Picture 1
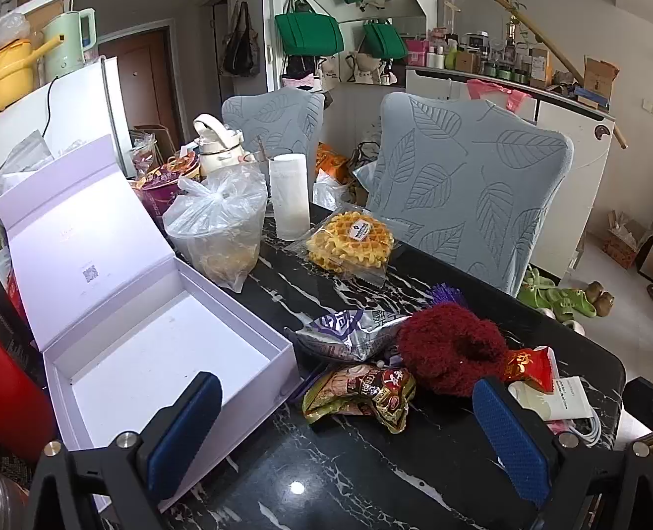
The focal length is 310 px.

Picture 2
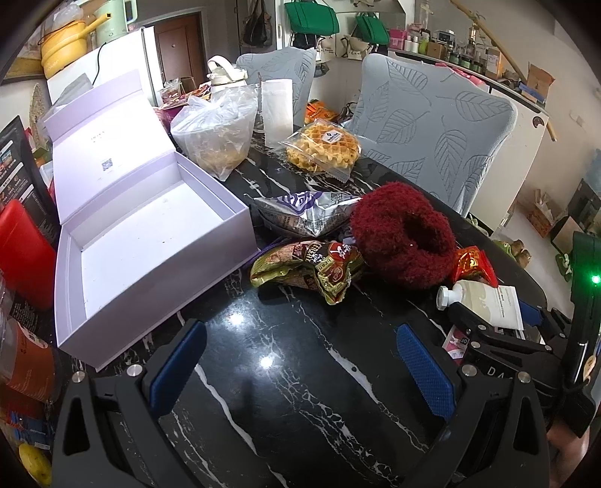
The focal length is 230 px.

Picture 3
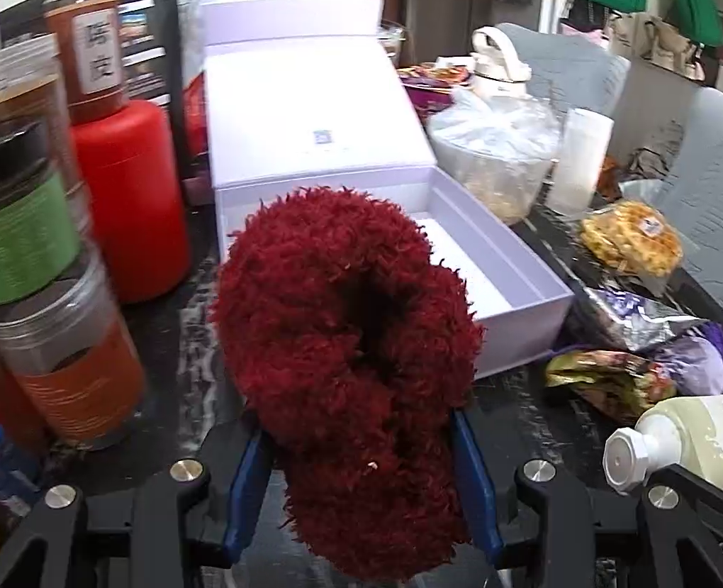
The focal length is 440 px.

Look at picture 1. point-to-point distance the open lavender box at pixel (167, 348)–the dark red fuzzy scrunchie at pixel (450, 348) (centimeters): 29.6
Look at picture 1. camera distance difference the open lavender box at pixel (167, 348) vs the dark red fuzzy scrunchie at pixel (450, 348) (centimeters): 9.9
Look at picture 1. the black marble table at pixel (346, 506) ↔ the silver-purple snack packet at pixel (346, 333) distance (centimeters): 15.2
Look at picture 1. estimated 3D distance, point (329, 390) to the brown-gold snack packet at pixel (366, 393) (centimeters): 3.2
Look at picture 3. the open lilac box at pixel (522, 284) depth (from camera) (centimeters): 33.2
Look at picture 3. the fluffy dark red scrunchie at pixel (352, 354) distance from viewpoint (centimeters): 9.3
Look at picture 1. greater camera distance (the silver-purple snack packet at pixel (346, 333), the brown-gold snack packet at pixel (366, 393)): silver-purple snack packet
